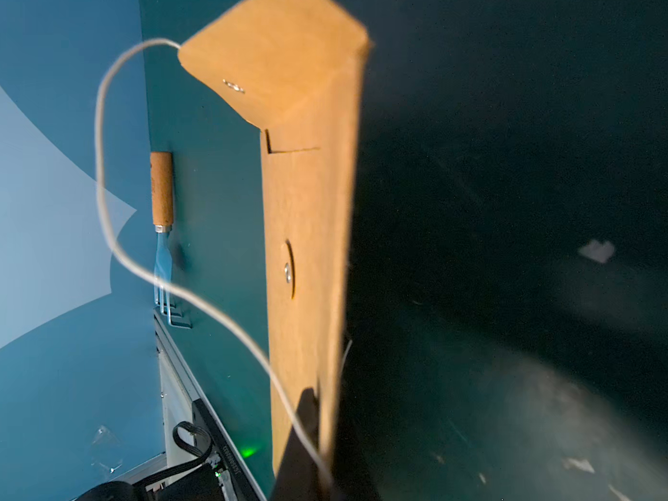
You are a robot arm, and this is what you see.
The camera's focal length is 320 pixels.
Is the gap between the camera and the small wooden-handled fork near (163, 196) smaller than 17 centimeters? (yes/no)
No.

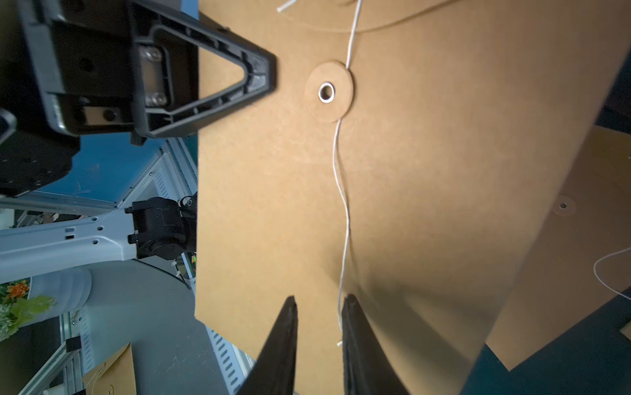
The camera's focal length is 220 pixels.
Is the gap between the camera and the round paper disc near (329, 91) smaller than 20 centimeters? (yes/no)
Yes.

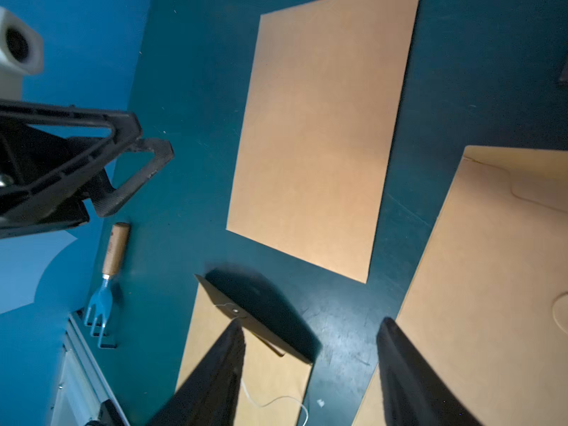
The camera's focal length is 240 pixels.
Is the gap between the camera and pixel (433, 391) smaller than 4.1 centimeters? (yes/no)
No.

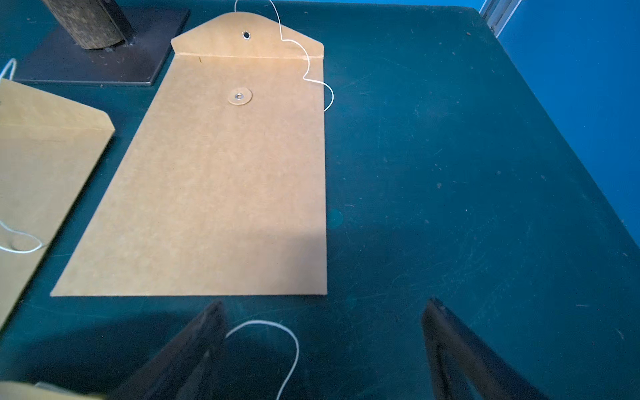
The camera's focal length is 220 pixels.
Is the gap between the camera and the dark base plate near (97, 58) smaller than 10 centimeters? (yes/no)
No.

